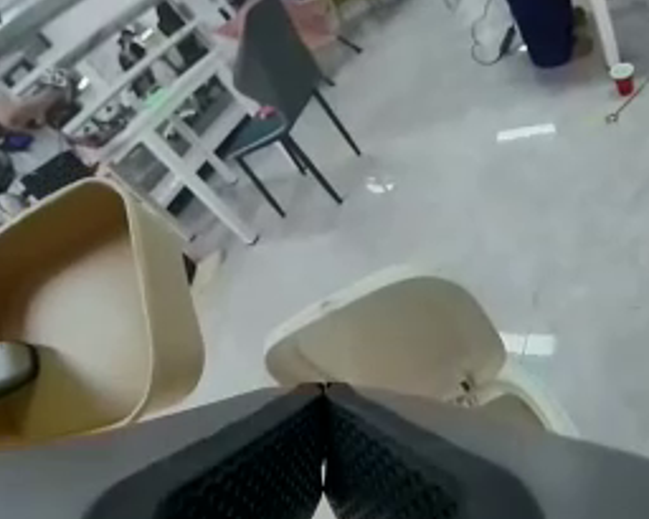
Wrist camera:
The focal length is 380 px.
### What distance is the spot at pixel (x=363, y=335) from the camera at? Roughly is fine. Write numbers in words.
thirteen inches

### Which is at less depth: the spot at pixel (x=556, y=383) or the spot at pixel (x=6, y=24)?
the spot at pixel (x=556, y=383)

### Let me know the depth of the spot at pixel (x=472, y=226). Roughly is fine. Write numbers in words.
forty-one inches

